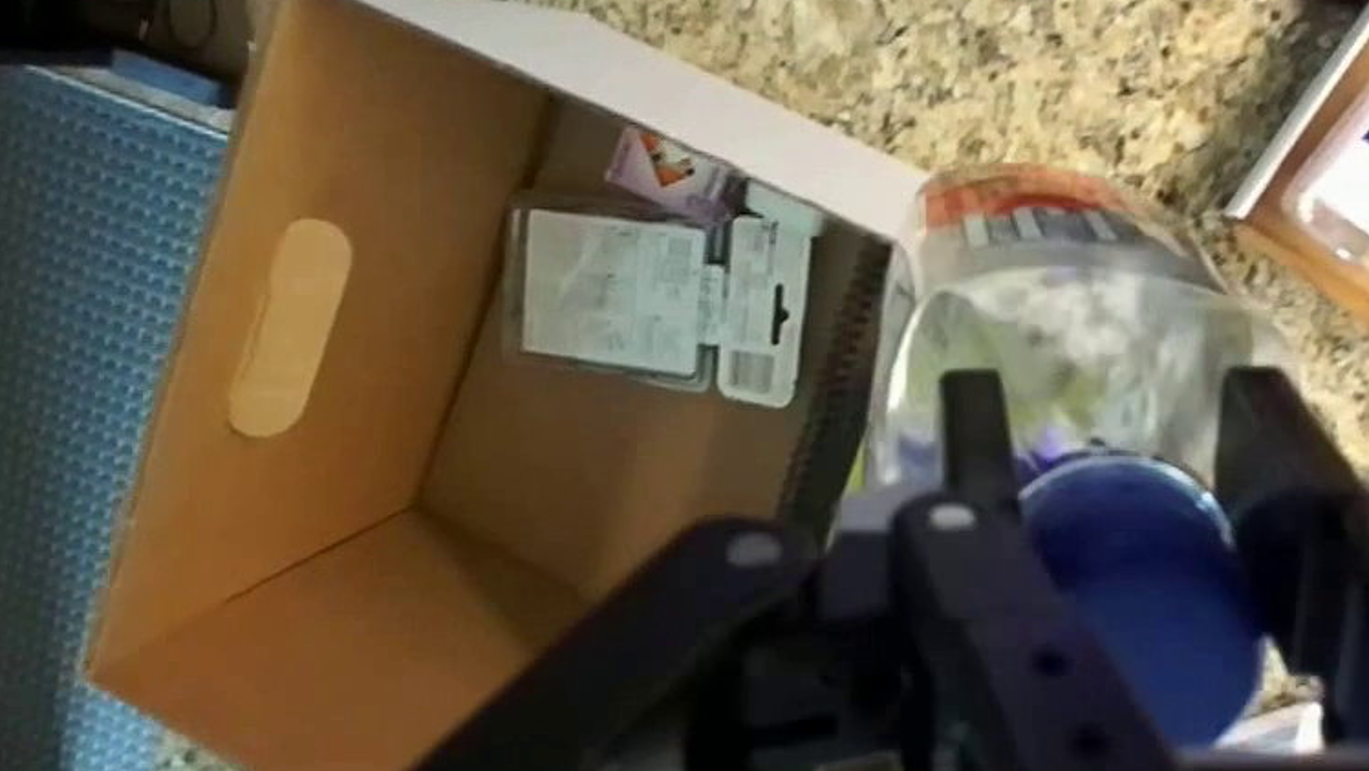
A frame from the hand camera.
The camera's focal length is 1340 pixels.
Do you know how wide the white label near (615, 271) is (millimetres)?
102 millimetres.

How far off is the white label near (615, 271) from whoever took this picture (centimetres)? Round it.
73 centimetres.

